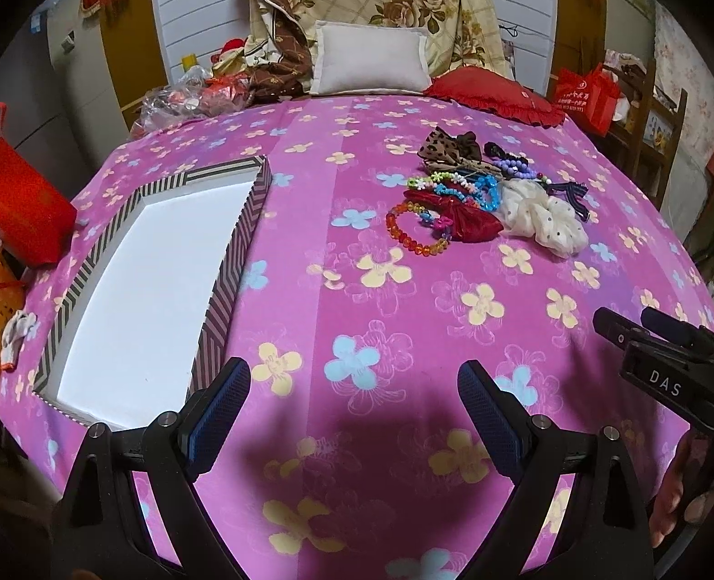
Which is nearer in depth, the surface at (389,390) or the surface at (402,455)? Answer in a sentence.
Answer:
It looks like the surface at (402,455) is nearer.
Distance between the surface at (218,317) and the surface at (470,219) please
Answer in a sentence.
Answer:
That's roughly 23.7 cm.
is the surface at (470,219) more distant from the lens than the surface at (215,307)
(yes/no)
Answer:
yes
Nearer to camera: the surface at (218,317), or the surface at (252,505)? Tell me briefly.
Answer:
The surface at (252,505), it seems.
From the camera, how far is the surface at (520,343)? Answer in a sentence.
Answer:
It's roughly 18.4 cm from the lens.
